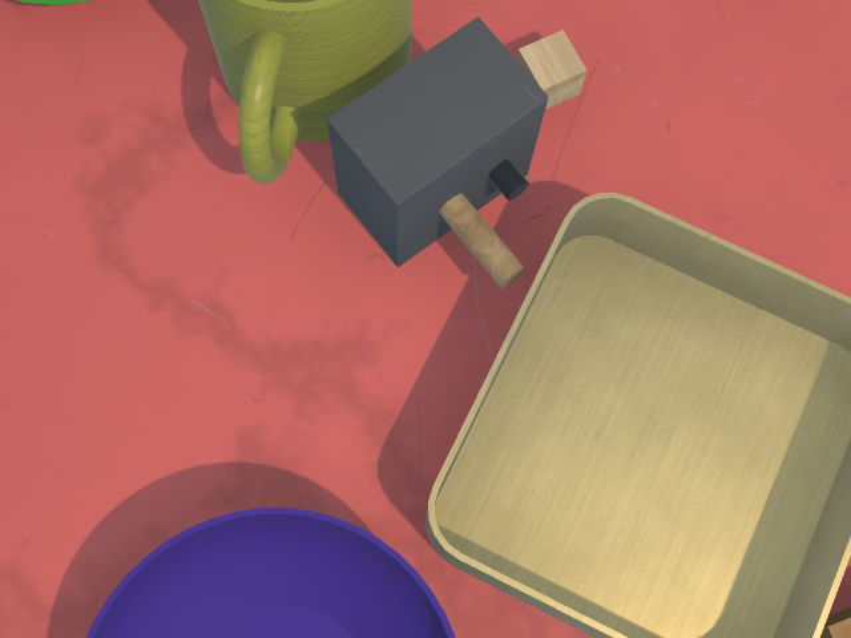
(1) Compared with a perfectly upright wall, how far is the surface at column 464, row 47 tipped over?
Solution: about 90 degrees
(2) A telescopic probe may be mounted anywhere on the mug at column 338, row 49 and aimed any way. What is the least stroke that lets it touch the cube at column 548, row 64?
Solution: about 41 millimeters
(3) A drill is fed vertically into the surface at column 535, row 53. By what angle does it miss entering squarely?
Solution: about 0 degrees
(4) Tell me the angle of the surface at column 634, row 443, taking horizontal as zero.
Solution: about 0 degrees
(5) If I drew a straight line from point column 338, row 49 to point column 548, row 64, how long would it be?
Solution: about 90 millimeters
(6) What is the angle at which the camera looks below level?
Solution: about 74 degrees
